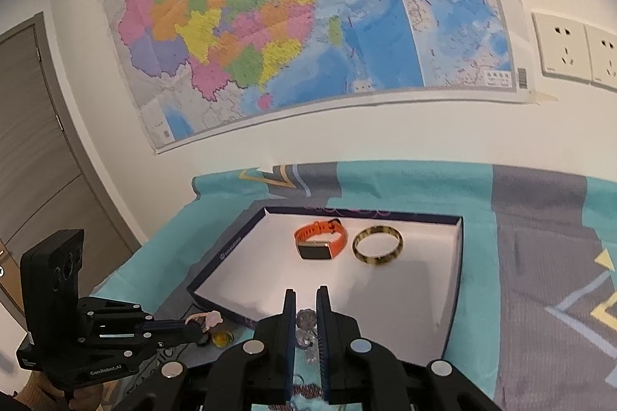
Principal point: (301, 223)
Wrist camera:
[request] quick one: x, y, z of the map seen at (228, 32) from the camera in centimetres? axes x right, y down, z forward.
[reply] (-13.7, -36.2, 35.7)
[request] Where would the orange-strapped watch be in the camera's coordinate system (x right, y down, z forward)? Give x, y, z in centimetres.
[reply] (0.8, 2.2, 31.5)
